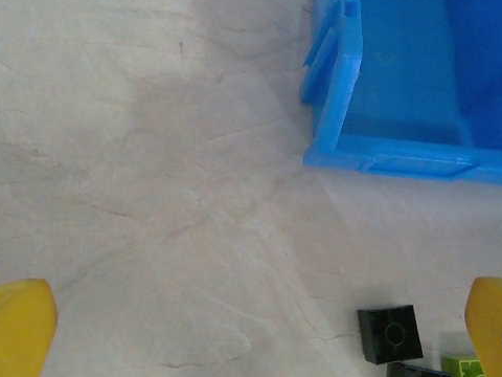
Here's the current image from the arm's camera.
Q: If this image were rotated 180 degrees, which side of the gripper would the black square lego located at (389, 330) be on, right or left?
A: Left
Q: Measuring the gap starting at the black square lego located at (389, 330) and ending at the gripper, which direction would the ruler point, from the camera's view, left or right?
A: Left
